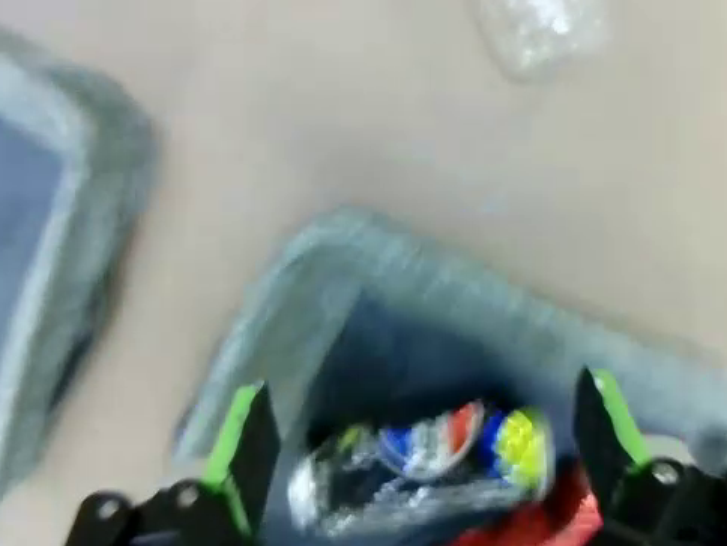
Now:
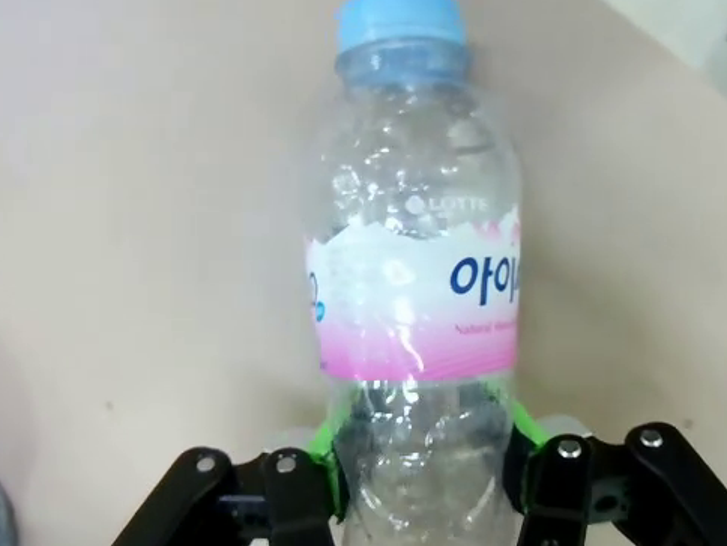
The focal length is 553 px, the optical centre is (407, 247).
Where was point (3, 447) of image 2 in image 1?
[159, 81]
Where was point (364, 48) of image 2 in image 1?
out of view
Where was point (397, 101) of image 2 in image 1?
out of view
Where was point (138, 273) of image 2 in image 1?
out of view
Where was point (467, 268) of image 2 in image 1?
out of view
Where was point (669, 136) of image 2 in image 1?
out of view
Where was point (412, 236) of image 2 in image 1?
out of view
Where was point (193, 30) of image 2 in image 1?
out of view
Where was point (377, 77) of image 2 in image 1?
out of view
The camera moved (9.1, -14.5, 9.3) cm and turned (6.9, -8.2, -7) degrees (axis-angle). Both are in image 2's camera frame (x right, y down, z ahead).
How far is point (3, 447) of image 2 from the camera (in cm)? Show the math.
Match in image 1: (159, 81)
Lens distortion: too large to triangulate
Depth by eye ≈ 17.3 cm
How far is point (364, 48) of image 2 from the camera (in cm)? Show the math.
Match in image 1: out of view, so can't triangulate
Depth by eye ≈ 11.8 cm
